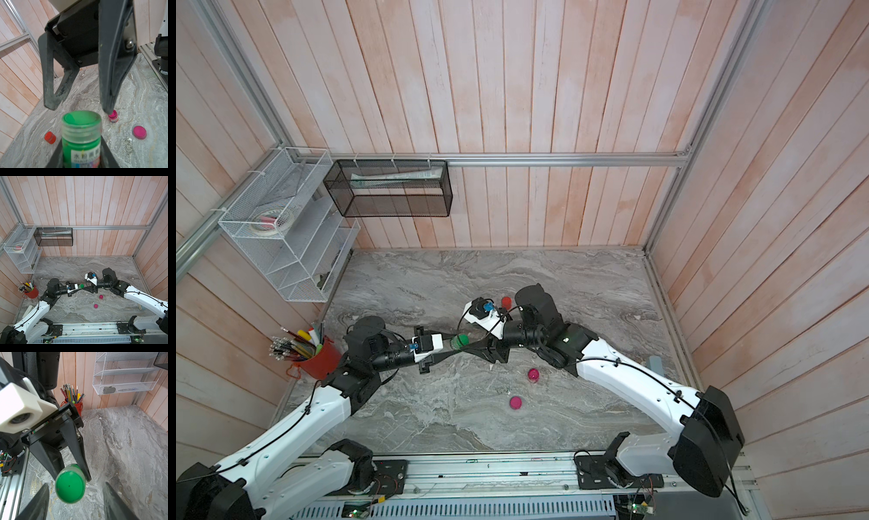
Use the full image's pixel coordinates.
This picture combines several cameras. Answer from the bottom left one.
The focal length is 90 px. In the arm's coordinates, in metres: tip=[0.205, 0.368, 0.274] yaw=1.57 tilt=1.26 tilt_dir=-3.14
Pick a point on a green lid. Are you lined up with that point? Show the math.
Green lid: at (70, 487)
Where the gripper would land if lowered straight down: (77, 488)
Offset right in the picture ≈ -0.008 m
Offset up in the picture ≈ 0.000 m
Picture right, in the arm's axes = (cos(yaw), sin(yaw)) = (cos(1.57), sin(1.57)) = (0.001, 1.000)
Picture up, in the arm's axes = (-sin(yaw), cos(yaw)) = (-1.000, 0.001)
Move = offset right × picture right + offset up × picture up = -0.008 × (0.001, 1.000) + 0.000 × (-1.000, 0.001) = (0.000, -0.008) m
Goal = tip + move = (0.205, 0.368) + (0.000, -0.008) = (0.205, 0.360) m
Distance to move = √(0.000² + (-0.008)²) = 0.008 m
Lined up (within 0.02 m)? 0.008 < 0.02, so yes
